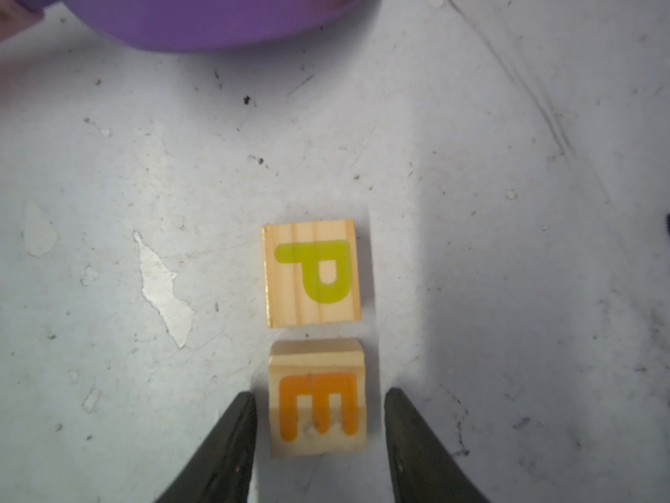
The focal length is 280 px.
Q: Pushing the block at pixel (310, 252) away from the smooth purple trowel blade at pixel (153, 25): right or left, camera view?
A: right
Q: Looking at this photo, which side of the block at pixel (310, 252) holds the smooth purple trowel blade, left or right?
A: left
